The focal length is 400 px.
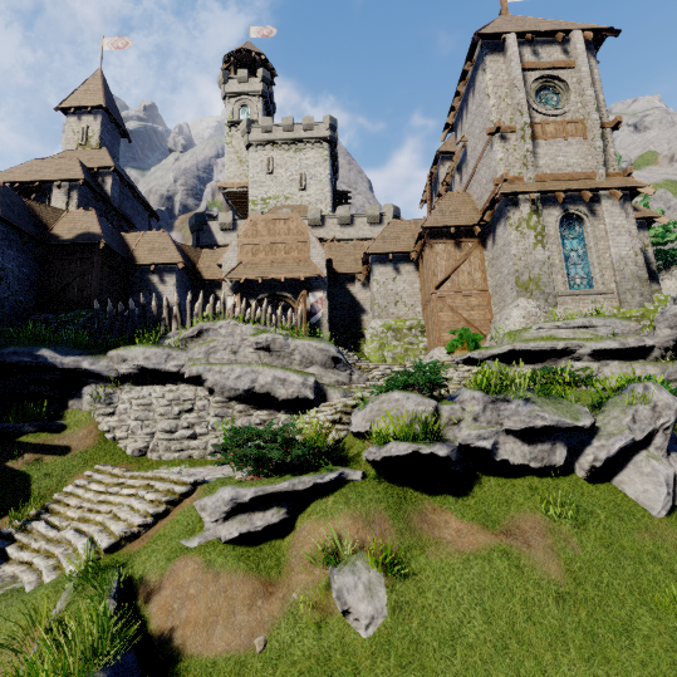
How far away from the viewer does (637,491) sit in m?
8.51

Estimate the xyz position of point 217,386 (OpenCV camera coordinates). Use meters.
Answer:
(-4.42, 1.76, 14.79)

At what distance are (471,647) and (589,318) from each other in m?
13.5

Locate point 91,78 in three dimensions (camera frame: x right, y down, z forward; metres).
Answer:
(-22.08, -23.18, 36.60)

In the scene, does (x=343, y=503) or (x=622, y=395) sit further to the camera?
(x=622, y=395)

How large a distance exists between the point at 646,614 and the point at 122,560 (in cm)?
941

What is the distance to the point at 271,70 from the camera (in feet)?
191

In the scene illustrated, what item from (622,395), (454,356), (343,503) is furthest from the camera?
(454,356)

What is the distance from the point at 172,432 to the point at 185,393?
4.75 ft

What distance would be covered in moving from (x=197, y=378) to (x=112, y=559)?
24.8 feet

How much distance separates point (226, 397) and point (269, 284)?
37.4 ft

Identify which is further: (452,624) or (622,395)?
(622,395)

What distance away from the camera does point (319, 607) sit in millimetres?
6919

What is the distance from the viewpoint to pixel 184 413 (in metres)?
14.6

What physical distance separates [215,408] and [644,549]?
41.7 ft

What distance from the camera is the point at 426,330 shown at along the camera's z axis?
23220 millimetres

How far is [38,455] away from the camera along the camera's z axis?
42.3 feet

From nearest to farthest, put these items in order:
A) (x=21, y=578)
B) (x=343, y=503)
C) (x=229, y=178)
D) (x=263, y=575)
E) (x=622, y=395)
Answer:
(x=263, y=575) → (x=343, y=503) → (x=21, y=578) → (x=622, y=395) → (x=229, y=178)

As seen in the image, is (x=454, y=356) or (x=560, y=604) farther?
(x=454, y=356)

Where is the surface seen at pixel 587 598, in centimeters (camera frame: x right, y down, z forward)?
(424, 444, 672)

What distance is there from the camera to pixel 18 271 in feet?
67.1

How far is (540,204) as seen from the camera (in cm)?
1867

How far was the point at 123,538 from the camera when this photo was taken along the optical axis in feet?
28.0
